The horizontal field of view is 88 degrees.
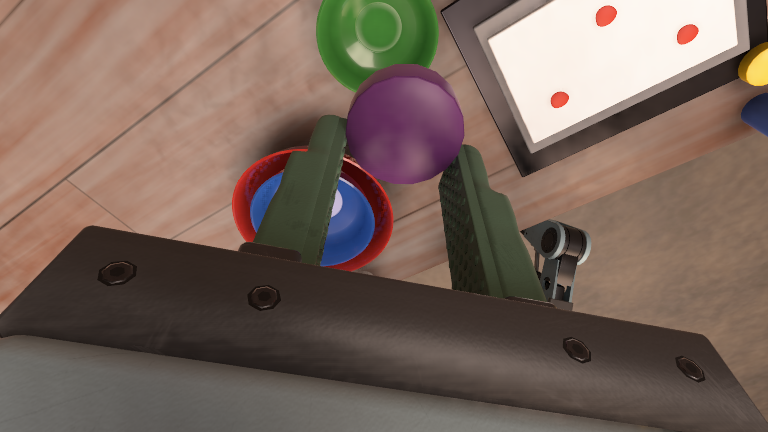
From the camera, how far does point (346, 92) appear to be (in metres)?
0.436

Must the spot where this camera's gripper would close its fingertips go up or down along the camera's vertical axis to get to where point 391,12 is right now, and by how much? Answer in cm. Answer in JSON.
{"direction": "up", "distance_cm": 17.0}

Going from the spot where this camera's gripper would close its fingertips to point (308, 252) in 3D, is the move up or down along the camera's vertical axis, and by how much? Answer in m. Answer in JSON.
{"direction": "down", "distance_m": 0.031}

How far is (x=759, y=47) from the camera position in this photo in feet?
1.273

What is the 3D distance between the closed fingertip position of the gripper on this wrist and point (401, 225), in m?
0.401

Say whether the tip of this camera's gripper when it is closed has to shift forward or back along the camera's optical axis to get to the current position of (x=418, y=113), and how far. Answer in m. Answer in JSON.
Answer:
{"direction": "back", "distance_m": 0.025}

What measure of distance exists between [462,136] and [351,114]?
3.7 cm

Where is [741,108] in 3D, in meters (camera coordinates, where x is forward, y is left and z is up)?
(0.438, -0.391, 0.118)

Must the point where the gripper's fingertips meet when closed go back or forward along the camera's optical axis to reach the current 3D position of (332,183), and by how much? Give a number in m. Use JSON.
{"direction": "back", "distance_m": 0.042}

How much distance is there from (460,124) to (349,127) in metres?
0.036

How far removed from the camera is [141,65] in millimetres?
422

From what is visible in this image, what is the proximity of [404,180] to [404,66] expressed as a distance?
3.8 centimetres

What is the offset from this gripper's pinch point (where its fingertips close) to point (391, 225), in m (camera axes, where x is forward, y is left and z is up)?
(0.326, -0.004, -0.035)

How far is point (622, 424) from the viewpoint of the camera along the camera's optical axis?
0.187 feet

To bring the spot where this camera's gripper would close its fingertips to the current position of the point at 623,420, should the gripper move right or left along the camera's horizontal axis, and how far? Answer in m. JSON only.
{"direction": "right", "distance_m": 0.030}

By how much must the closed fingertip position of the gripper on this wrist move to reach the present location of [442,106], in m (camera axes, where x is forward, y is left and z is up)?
(-0.025, -0.014, 0.011)

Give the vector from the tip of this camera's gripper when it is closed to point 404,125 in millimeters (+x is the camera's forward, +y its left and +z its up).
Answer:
(-22, -2, 6)

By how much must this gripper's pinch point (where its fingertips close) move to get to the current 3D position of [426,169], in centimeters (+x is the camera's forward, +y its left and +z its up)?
(-1.2, -1.0, -0.7)

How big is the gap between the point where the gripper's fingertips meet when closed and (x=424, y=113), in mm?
28

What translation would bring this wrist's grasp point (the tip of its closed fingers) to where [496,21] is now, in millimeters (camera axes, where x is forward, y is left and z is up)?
(227, -102, 160)
